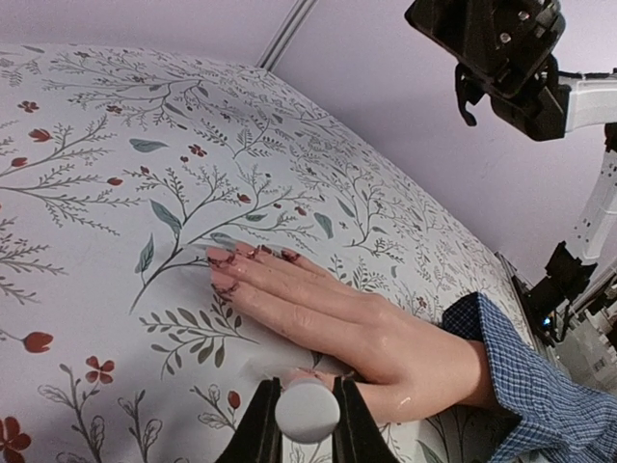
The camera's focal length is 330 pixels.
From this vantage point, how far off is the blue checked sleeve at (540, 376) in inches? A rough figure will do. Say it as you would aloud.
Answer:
Seven inches
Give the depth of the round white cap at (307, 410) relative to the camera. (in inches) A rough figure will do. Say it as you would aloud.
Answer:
Three inches
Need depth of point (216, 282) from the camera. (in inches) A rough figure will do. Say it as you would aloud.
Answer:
Five inches
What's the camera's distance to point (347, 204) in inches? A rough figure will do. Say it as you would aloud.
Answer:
Fourteen inches
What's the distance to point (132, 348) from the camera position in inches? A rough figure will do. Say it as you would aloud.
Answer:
Four inches
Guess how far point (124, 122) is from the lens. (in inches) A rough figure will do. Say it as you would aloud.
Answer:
Nine inches
